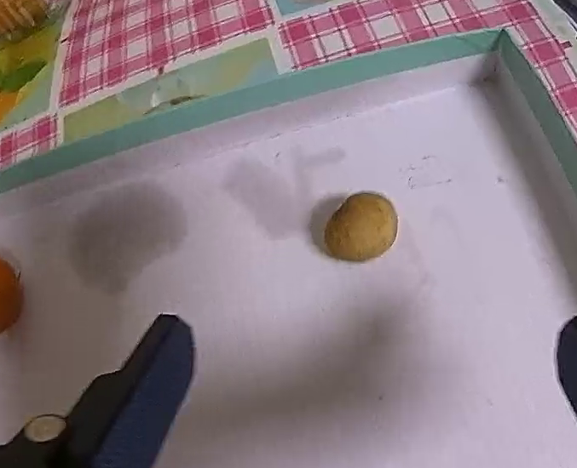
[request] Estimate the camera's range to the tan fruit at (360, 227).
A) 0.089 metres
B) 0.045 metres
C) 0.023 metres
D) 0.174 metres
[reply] D
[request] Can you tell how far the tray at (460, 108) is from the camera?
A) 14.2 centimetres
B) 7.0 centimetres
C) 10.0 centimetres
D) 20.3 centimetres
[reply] D
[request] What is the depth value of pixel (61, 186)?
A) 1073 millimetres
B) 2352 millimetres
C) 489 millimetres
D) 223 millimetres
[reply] D
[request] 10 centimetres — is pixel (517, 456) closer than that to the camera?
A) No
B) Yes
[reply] A
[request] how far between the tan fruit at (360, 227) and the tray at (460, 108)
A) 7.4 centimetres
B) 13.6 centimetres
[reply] A
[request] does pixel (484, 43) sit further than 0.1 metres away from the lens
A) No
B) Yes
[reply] B
